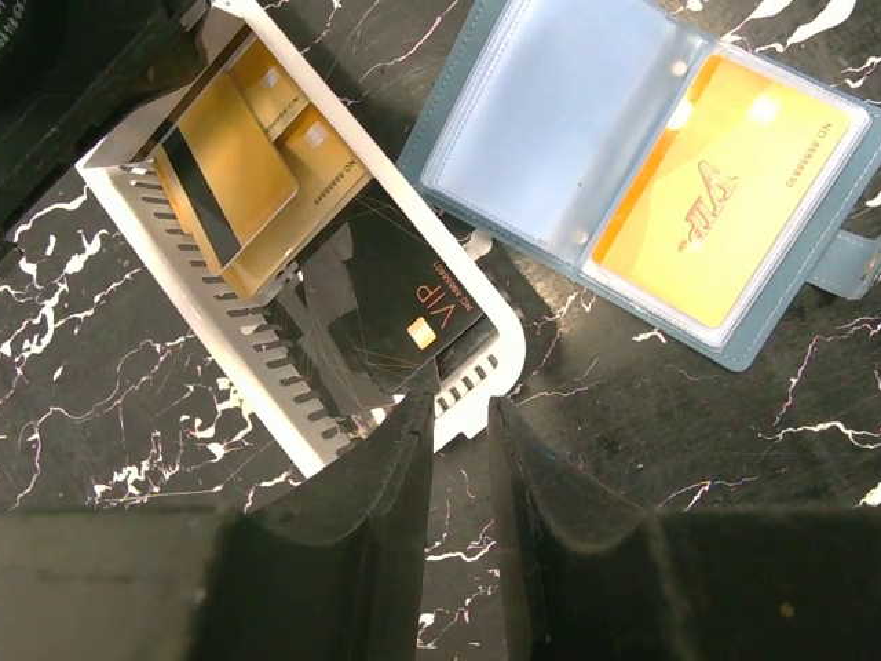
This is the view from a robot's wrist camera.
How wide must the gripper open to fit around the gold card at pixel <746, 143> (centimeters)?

I'd put it at 5.4 cm.

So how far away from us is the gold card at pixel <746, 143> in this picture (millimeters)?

Close to 211 mm.

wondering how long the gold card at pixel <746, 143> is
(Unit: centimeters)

It's about 8.5 cm long.

